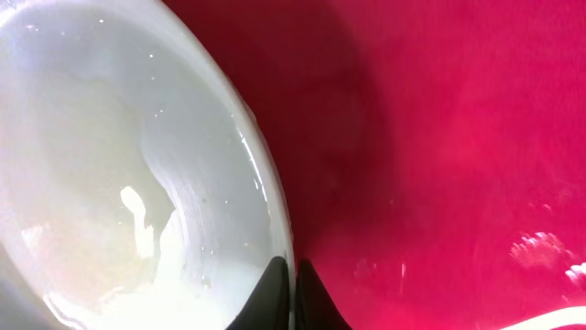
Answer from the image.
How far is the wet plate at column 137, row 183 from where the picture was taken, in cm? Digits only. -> 10.9
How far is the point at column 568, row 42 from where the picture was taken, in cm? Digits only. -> 6.5
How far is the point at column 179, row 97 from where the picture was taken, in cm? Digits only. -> 9.6
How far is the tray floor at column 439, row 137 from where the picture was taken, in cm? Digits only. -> 7.8
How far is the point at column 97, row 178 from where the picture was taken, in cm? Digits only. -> 11.2
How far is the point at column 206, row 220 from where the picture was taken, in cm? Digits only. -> 10.3
